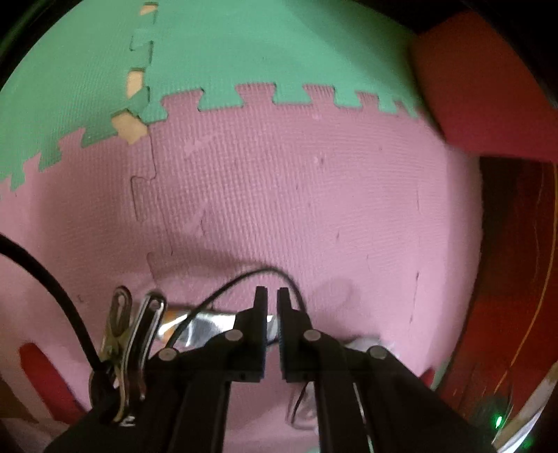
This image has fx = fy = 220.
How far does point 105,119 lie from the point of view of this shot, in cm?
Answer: 11.3 centimetres
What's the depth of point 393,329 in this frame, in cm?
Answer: 22.2 centimetres
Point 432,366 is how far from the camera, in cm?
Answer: 29.5 centimetres
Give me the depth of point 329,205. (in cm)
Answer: 17.0 centimetres
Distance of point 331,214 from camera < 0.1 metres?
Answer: No
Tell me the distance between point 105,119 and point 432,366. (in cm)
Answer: 63.7 centimetres
